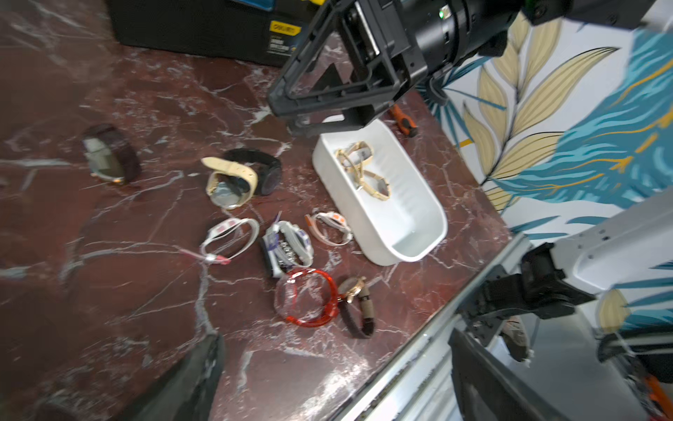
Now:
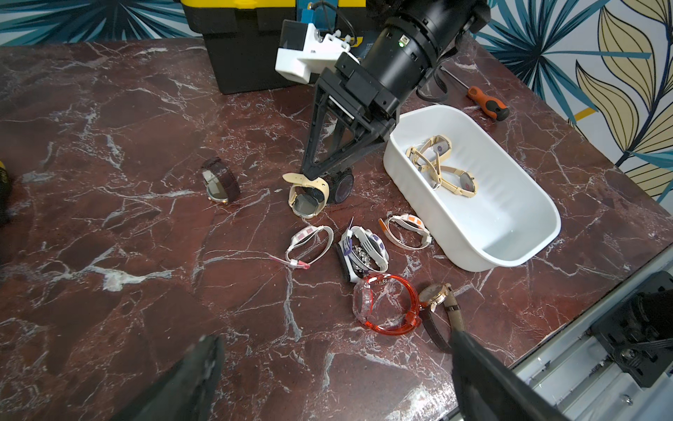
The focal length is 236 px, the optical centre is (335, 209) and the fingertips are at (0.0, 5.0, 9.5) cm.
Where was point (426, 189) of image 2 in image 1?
[350, 190]
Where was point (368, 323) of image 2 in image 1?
[290, 318]
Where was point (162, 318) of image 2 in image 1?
[6, 332]
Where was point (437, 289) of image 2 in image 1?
[354, 282]
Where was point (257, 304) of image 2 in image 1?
[161, 306]
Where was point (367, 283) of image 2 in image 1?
[291, 279]
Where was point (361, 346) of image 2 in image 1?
[281, 340]
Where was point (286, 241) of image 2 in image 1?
[201, 234]
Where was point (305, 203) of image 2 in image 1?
[227, 192]
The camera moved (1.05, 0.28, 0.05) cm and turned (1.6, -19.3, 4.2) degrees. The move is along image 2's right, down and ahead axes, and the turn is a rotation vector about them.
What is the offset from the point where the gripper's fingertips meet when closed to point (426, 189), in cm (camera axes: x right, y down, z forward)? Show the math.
Match in image 1: (350, 190)
Lens distortion: small
Corrected for the turn = (350, 190) rotated by (-1.6, 19.3, -4.2) degrees = (433, 191)
Parallax in x = 433 - 426 = 7 px, too small to triangulate
Estimated depth ≈ 30.7 cm
Right of the camera ≈ 11.8 cm
Down from the camera ≈ -2.4 cm
From the fingertips = (right, down, depth) - fingertips = (11.8, -2.4, 30.7) - (0.0, 5.0, 9.5) = (11.8, -7.4, 21.2) cm
If I closed now, would that point be between the fingertips? no
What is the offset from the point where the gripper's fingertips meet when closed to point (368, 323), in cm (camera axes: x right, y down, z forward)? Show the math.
Match in image 1: (290, 318)
Lens distortion: small, but non-square pixels can throw off triangulation
Estimated depth ≈ 25.4 cm
Right of the camera ≈ 3.6 cm
Down from the camera ≈ 11.5 cm
From the fingertips = (right, down, depth) - fingertips = (3.6, 11.5, 25.4) - (0.0, 5.0, 9.5) = (3.6, 6.5, 15.9) cm
If I closed now, would that point be between the fingertips? no
